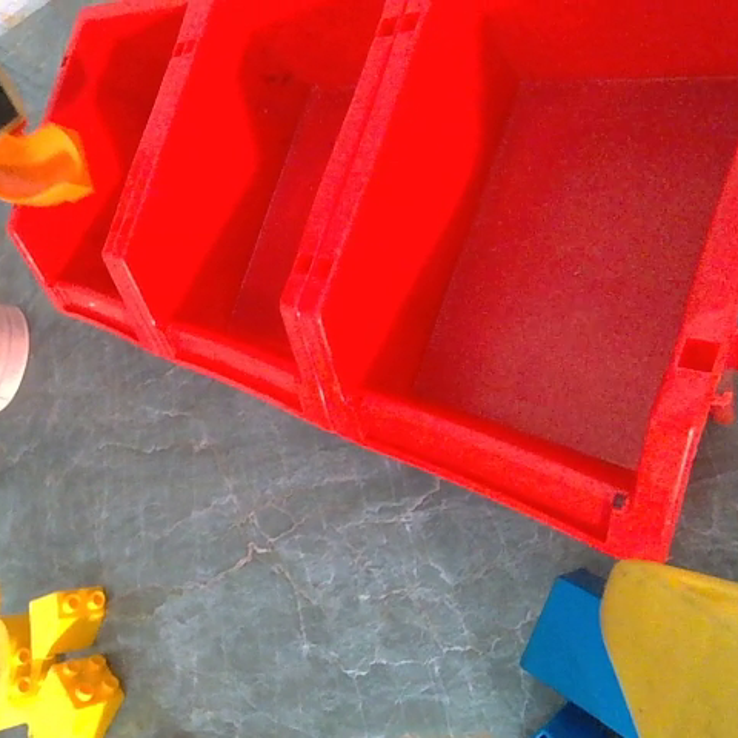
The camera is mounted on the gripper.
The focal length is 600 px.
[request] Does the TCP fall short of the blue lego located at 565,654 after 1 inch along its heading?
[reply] yes
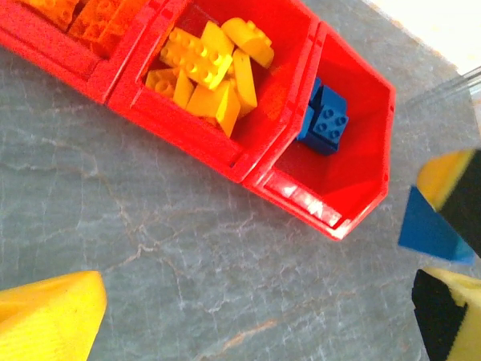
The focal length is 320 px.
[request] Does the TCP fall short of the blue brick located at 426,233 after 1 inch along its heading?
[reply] yes
